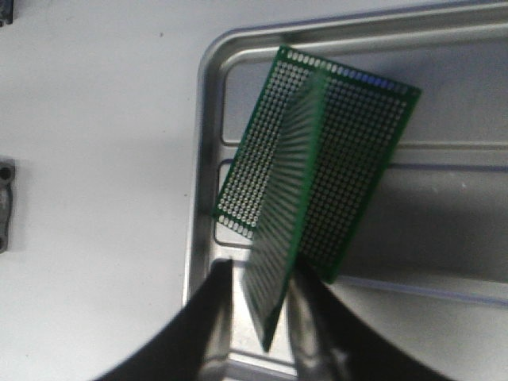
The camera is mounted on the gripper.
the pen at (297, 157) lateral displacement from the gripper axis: no pen in this image
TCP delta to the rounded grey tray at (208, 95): 0.023 m left / 0.045 m up / 0.083 m forward
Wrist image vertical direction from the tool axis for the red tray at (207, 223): no red tray in this image
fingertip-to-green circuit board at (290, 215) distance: 0.025 m
